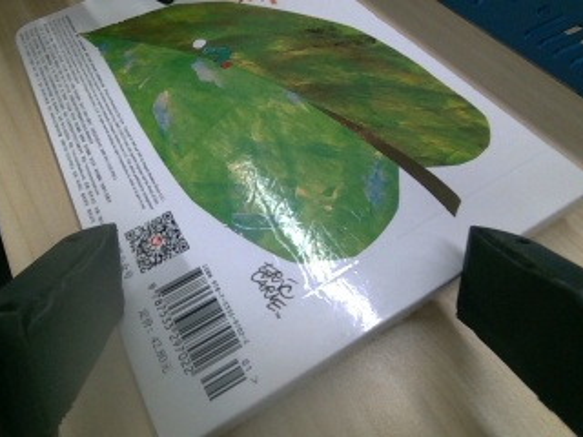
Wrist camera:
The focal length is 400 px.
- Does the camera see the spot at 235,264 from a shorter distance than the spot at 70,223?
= Yes
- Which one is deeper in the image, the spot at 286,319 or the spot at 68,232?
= spot at 68,232
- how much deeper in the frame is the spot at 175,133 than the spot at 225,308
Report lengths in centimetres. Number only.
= 2.7
